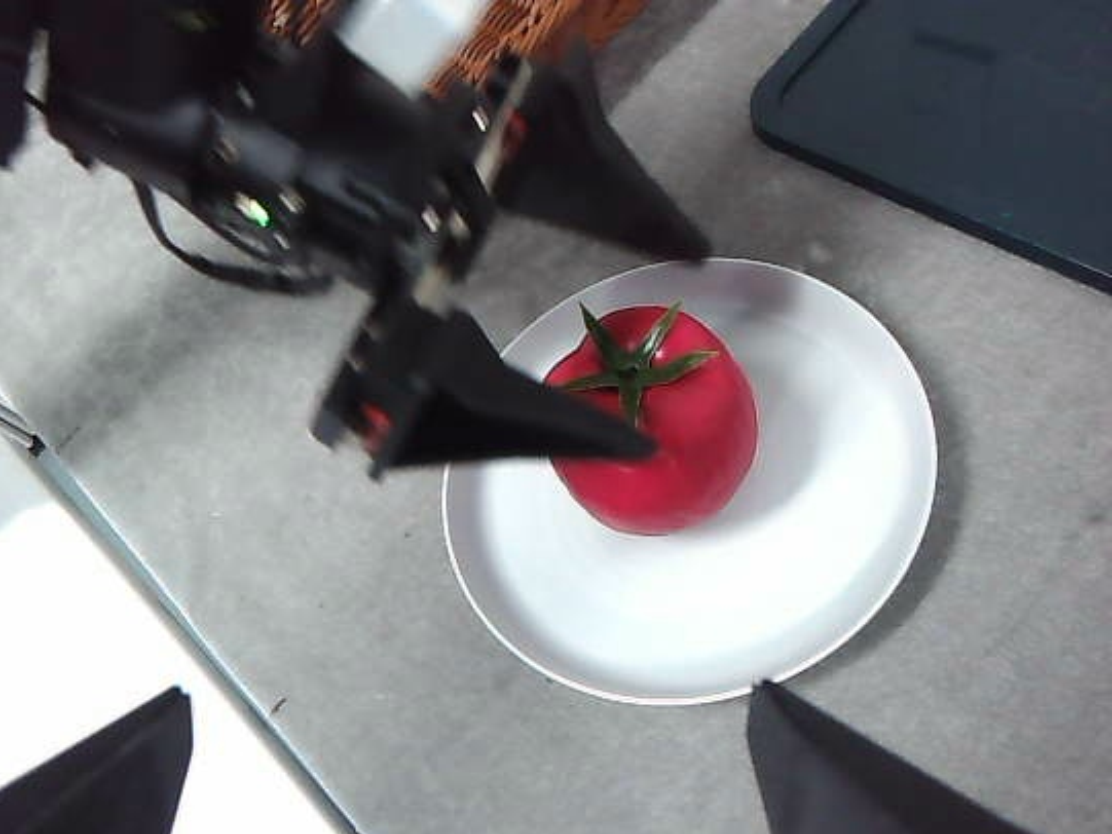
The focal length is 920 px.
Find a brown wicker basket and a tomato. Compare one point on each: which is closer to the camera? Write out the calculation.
Brown wicker basket: pixel (521, 31), depth ~ 41.5 cm
Tomato: pixel (648, 364), depth ~ 32.0 cm
Depths: 32.0 < 41.5
Closer to the camera: tomato
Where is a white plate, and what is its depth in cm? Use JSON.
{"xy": [726, 604], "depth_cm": 34.0}
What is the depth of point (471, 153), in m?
0.260
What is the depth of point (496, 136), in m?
0.270
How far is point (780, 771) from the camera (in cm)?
11.0
